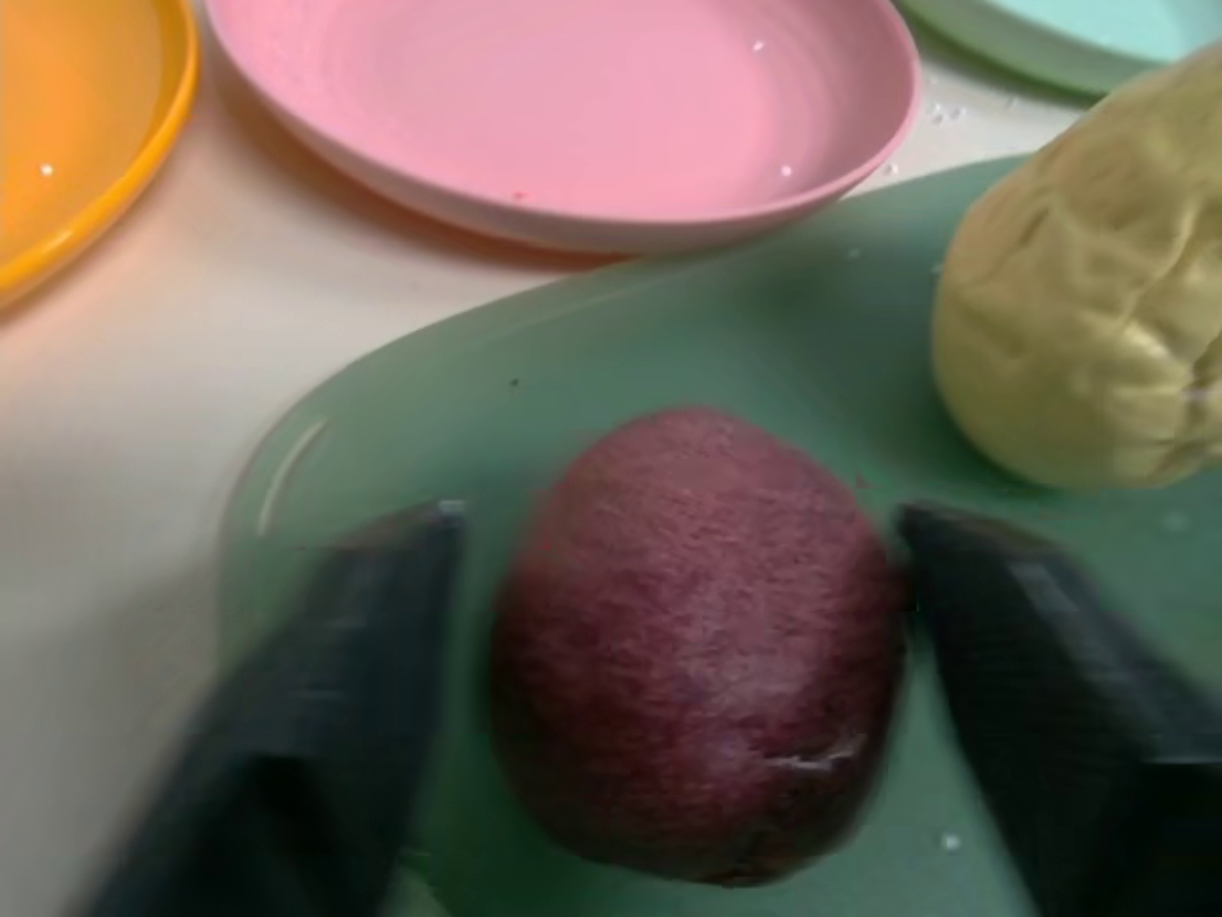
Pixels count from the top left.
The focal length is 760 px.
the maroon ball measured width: 4.8 centimetres.
